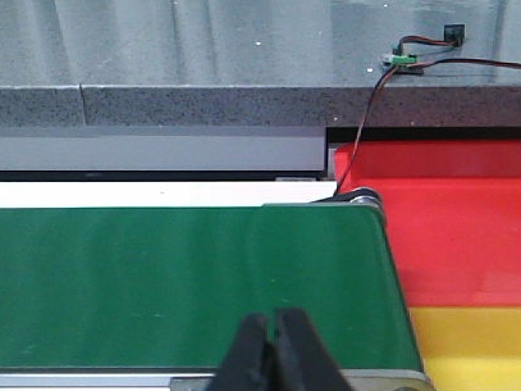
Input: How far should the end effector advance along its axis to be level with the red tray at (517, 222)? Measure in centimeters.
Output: Approximately 37.8 cm
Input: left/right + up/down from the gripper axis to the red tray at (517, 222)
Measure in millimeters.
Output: 199 mm right, 136 mm down
